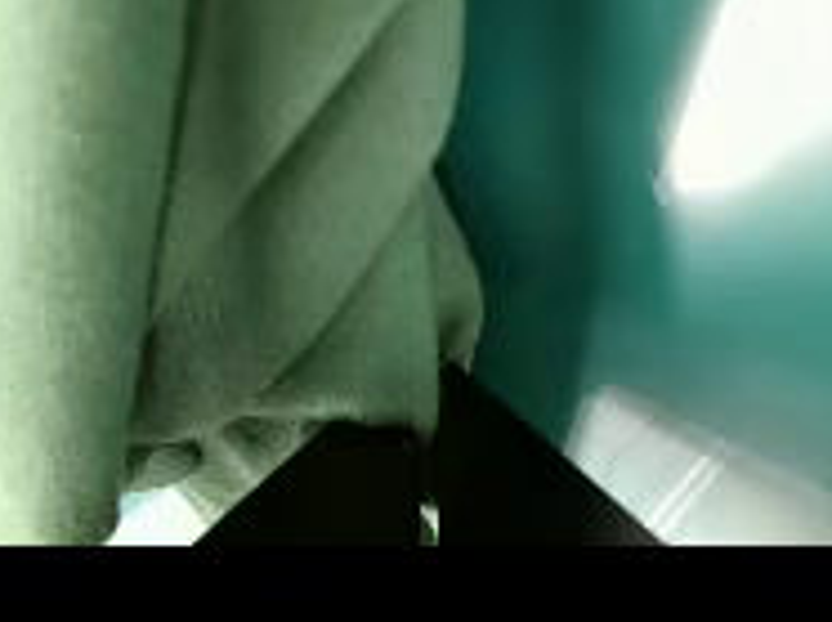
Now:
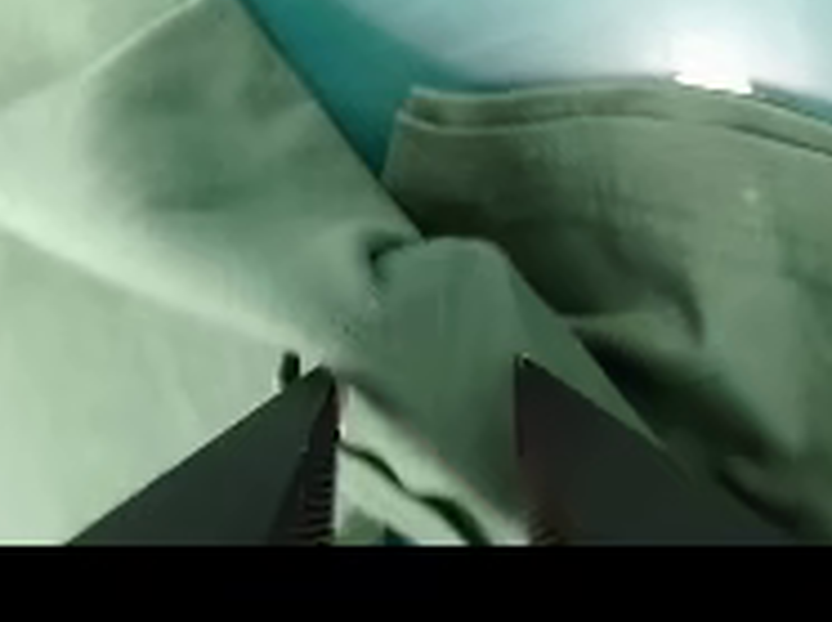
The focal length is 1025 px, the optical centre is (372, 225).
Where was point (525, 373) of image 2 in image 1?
on the gripper
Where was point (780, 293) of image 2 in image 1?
out of view
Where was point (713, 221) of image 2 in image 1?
out of view
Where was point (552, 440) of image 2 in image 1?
on the gripper
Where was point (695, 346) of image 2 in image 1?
out of view
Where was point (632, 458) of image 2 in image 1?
on the gripper
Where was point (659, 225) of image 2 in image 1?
out of view
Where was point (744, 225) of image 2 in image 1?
out of view
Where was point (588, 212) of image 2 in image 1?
out of view
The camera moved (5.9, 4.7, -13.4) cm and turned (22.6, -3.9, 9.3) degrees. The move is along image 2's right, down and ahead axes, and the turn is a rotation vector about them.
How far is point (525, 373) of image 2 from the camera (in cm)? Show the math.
Match in image 1: it moves with the camera, so can't triangulate
Estimated depth ≈ 15.8 cm
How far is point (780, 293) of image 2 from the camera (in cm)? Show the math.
Match in image 1: out of view, so can't triangulate
Estimated depth ≈ 18.1 cm
